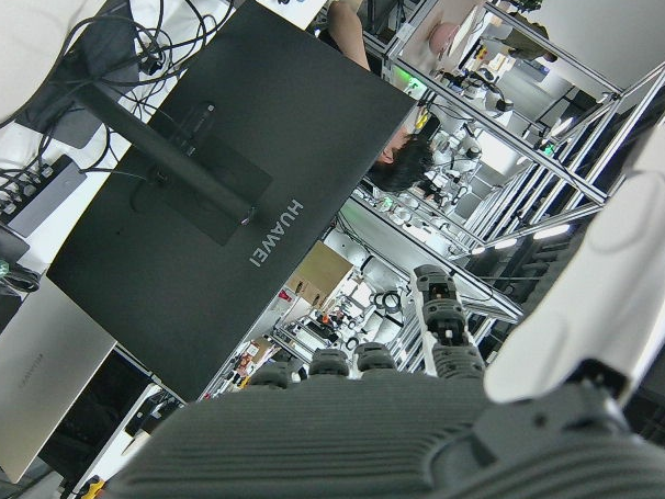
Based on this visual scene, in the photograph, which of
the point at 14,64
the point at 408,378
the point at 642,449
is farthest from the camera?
the point at 14,64

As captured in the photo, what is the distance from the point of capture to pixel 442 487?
0.240 feet

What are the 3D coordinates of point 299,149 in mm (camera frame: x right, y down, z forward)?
(-46, -138, 704)

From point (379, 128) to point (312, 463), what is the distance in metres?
0.647

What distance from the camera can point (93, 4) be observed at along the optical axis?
571 millimetres

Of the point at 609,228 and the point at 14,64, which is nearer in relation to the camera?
the point at 609,228

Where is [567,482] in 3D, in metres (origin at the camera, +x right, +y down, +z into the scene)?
(0.031, 0.031, 0.067)

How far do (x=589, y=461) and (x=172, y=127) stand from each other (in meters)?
0.749

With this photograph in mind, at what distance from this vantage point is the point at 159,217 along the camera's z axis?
0.722m

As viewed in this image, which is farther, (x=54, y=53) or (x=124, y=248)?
(x=124, y=248)

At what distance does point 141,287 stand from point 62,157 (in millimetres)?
204

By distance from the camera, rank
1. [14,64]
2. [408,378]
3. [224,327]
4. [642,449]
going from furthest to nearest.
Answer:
[224,327]
[14,64]
[408,378]
[642,449]

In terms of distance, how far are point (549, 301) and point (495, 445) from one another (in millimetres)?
24

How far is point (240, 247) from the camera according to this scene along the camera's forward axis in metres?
0.703

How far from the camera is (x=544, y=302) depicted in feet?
0.269

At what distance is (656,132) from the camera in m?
0.080

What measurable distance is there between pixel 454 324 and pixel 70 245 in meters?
0.708

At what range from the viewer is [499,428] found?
0.252ft

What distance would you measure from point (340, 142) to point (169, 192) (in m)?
0.253

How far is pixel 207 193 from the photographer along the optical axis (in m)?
0.673

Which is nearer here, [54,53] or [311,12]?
[54,53]

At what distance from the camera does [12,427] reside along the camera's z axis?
3.020 ft

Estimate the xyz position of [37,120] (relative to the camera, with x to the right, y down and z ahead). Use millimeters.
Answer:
(-353, -155, 613)
